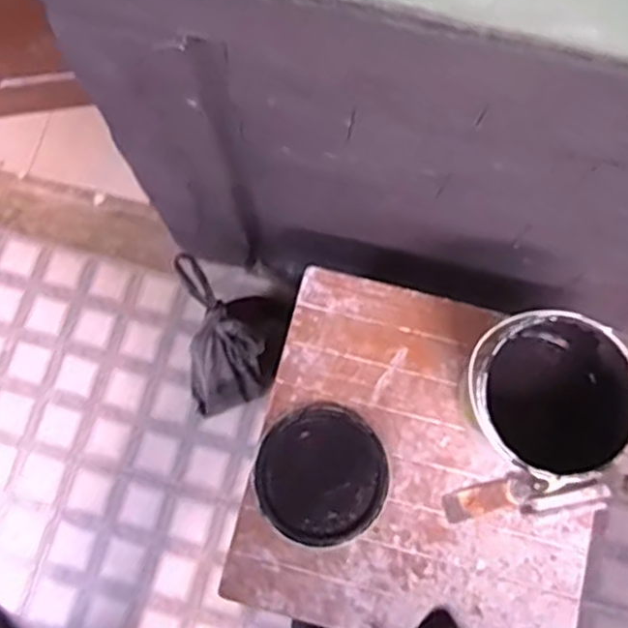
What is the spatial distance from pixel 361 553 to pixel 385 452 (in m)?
0.13

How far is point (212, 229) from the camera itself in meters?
1.47

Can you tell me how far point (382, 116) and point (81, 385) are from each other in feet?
3.14

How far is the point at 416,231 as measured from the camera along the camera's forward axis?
1110mm

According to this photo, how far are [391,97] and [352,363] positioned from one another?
41.0cm

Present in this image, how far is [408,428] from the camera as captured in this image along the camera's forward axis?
3.284 feet

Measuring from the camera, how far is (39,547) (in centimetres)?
141.4

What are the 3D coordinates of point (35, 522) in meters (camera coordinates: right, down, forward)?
(-0.533, 0.393, 1.423)

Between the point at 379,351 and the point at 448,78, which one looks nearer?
the point at 448,78

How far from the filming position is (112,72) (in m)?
0.74

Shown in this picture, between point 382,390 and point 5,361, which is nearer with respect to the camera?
point 382,390

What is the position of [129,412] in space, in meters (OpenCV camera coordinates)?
(-0.368, 0.192, 1.461)

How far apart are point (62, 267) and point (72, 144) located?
1.052 ft

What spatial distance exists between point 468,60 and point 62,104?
1.21 meters

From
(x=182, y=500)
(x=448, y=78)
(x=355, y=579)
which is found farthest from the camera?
(x=182, y=500)

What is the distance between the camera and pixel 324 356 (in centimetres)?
101.5

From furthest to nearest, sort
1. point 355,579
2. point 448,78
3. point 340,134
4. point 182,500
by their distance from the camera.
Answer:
point 182,500 → point 355,579 → point 340,134 → point 448,78

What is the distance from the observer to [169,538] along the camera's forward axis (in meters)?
1.41

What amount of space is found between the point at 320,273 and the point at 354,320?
8.4 centimetres

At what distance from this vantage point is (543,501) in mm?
962

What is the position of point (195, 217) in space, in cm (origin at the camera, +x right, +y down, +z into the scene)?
(-19.3, -16.1, 117.0)

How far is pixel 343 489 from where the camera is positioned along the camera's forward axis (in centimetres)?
97.4
